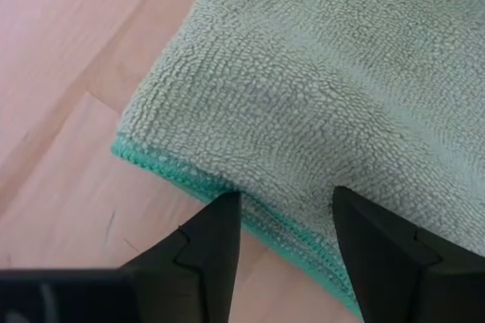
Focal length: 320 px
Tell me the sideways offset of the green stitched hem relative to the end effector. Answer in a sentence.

That's 2.9 centimetres left.

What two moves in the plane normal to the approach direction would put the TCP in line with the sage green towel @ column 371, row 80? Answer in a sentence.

Shift 3.0 centimetres right and 3.9 centimetres up.

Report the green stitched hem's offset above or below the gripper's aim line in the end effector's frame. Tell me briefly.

Target offset 0.5 centimetres up.

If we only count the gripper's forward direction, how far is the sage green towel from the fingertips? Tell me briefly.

Approximately 1.9 centimetres.

